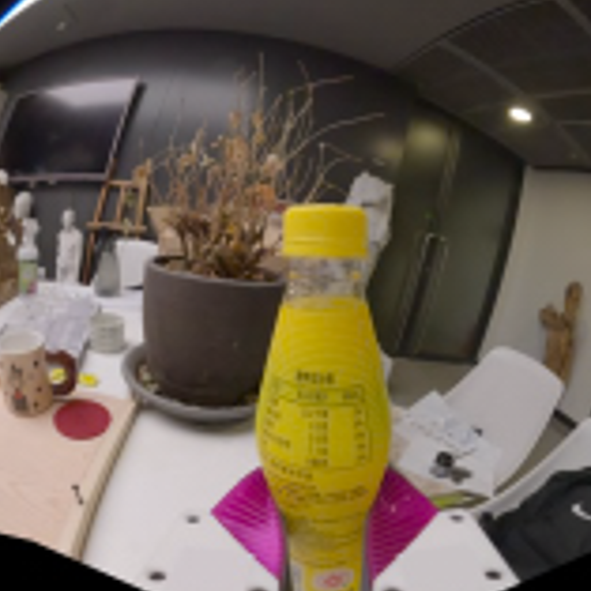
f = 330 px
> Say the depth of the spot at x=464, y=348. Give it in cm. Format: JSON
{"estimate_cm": 353.4}
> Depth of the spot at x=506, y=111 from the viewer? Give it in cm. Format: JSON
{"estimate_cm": 224.5}
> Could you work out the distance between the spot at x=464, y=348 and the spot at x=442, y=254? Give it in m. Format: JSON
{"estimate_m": 1.239}
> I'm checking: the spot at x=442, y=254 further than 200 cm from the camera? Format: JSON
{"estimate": true}
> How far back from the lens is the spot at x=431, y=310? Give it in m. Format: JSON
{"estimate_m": 3.277}
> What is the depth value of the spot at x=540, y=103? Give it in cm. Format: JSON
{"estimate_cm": 176.0}
